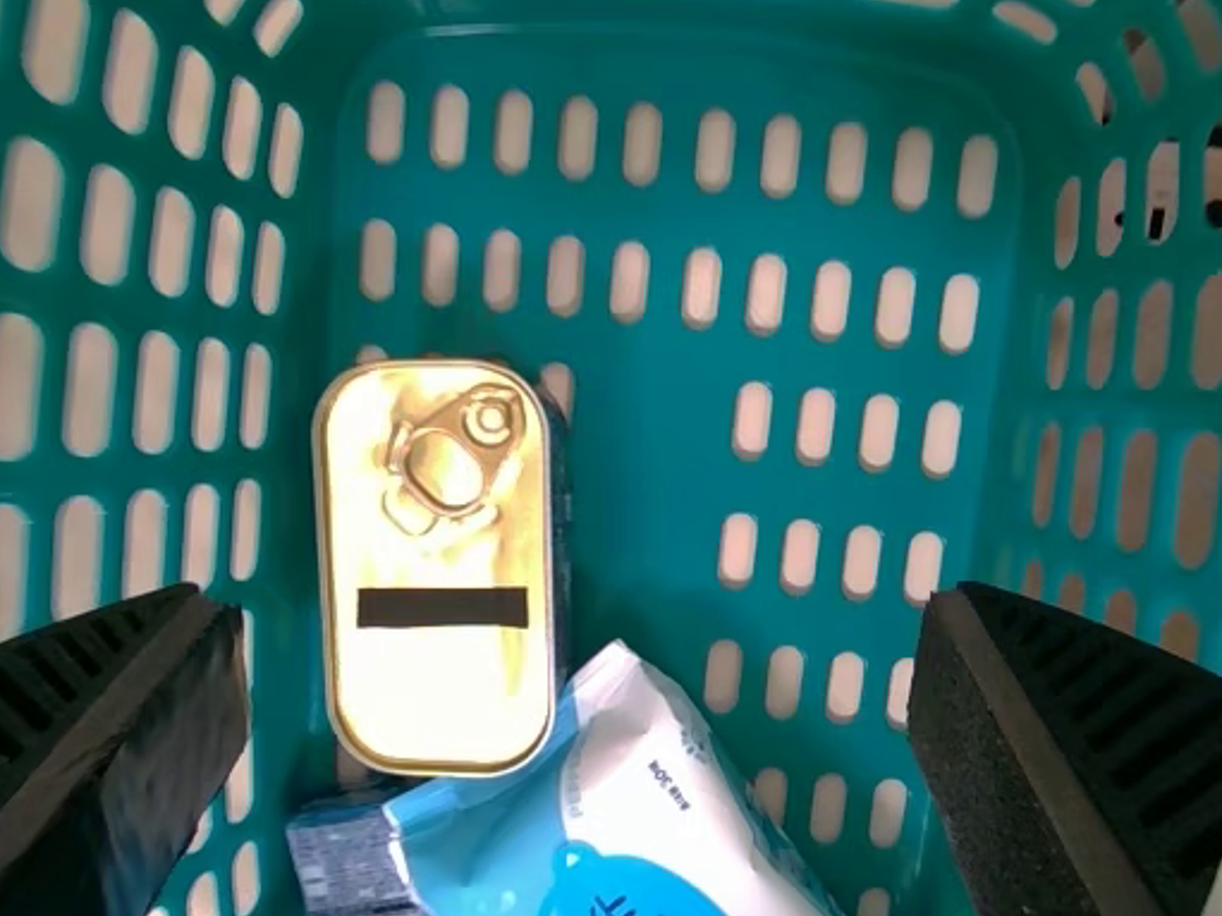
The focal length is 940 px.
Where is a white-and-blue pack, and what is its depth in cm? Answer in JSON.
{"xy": [620, 878], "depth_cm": 23.1}
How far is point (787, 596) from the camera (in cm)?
27.3
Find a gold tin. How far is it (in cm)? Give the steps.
Pixel: (434, 448)
Edge pixels: (428, 362), (449, 773)
Size in pixels = sqrt((449 - 428)^2 + (773 - 362)^2) = 412 px
Actual size ≈ 10.1 cm
Depth = focal length * actual size / size in pixels = 940 * 10.1 / 412 = 23.0 cm
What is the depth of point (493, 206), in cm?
26.1
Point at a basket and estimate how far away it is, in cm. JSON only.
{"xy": [917, 281], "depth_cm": 26.0}
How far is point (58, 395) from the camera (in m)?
0.175
